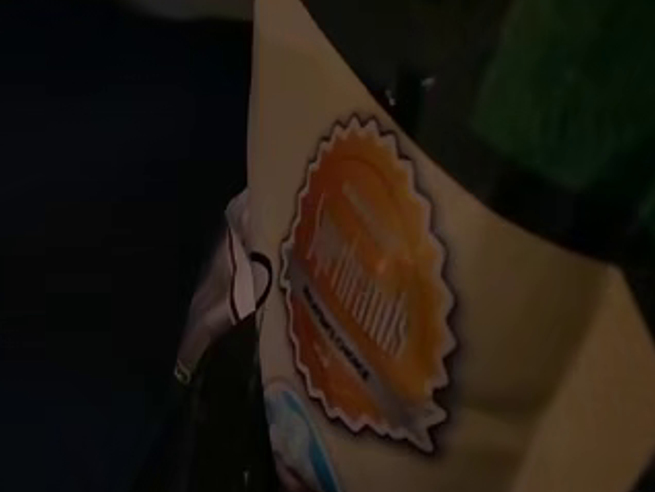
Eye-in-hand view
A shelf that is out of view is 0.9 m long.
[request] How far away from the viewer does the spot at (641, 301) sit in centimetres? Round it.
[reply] About 6cm.
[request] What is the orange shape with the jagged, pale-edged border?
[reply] A printed badge or seal
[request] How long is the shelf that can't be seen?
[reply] 0.9 m
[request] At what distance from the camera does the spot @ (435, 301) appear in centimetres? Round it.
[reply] About 6cm.
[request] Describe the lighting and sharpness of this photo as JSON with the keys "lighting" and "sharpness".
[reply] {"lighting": "very dim", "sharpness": "blurry"}
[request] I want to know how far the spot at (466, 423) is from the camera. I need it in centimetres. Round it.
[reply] About 6cm.
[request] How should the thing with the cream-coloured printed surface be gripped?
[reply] Gently, without crushing or creasing it
